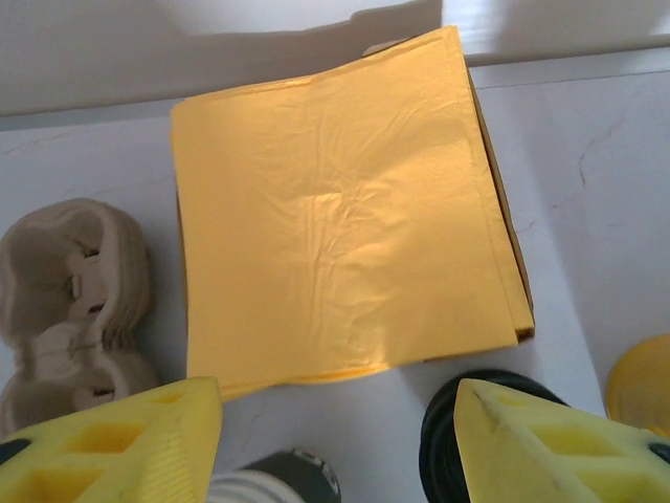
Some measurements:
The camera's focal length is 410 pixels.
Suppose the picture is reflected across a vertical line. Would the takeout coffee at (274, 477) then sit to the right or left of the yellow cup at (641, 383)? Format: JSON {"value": "right"}
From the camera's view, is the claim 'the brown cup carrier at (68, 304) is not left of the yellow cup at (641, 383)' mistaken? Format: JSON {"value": "yes"}
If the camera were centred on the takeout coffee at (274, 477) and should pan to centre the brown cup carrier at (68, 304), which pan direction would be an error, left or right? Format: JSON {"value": "right"}
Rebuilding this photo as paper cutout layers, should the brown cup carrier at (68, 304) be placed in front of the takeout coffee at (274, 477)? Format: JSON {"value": "no"}
